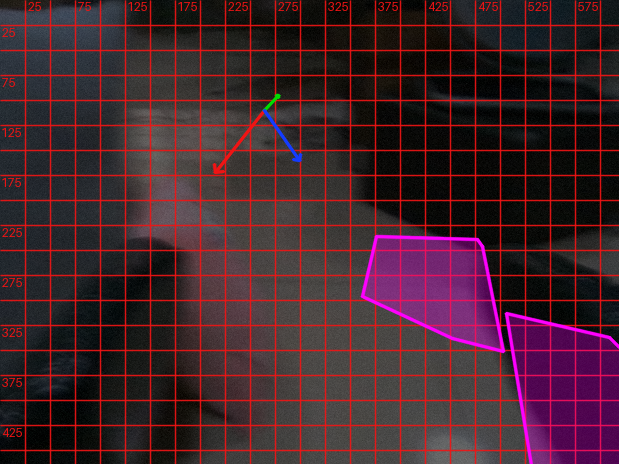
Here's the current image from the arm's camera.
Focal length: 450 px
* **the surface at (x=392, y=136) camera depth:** 1045 millimeters
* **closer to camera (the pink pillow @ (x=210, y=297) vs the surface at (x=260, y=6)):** the pink pillow @ (x=210, y=297)
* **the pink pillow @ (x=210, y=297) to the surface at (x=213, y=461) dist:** 273 millimeters
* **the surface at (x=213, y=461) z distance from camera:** 677 millimeters
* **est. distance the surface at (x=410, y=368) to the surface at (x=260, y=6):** 1199 millimeters
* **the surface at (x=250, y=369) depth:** 667 millimeters
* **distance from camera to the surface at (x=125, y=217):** 336 millimeters
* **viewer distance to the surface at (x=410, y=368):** 813 millimeters
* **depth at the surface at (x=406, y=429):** 725 millimeters
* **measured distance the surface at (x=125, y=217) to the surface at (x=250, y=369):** 398 millimeters
